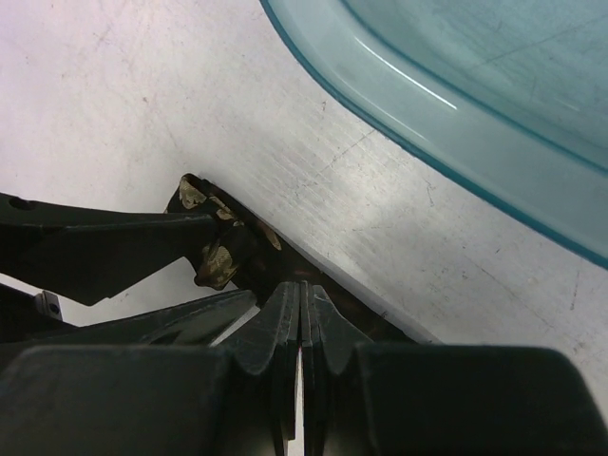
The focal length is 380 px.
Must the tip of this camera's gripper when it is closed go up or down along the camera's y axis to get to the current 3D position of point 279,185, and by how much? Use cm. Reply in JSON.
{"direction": "up", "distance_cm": 4.0}

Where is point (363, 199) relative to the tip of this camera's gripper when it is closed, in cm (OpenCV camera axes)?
(3.1, -3.1, 2.3)

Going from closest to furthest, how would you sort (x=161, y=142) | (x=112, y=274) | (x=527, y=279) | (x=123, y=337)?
(x=123, y=337), (x=527, y=279), (x=112, y=274), (x=161, y=142)

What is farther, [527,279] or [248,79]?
[248,79]

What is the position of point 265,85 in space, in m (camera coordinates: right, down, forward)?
(-0.018, -0.069, 0.182)

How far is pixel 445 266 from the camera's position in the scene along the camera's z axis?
163 millimetres

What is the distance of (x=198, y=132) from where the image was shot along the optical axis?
206mm

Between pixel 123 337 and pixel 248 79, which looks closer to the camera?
pixel 123 337

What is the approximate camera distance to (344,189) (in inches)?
6.91

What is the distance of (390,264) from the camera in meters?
0.173

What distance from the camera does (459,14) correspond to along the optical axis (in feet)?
0.459

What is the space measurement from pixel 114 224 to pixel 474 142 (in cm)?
15.1

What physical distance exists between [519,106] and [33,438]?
0.530 ft

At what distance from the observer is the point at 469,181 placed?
0.151 m

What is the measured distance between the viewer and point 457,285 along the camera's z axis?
16.2 centimetres

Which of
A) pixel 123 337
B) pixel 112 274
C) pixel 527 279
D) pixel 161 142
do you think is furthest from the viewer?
pixel 161 142

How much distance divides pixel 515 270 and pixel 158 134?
19.8cm

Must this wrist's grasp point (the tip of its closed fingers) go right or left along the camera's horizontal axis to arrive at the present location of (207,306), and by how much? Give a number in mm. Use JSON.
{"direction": "left", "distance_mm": 35}

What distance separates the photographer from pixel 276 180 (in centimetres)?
19.0

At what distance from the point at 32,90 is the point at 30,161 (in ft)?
0.174

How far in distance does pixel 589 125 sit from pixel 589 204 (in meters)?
0.028

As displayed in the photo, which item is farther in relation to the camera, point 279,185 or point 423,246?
point 279,185

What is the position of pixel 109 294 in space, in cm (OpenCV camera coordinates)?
(-9.5, 3.3, 18.4)

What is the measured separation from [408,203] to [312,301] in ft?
0.242

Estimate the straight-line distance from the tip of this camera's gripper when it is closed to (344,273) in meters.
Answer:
0.043

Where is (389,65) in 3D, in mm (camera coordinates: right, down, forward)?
(37, -67, 155)

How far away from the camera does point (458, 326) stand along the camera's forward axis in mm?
166
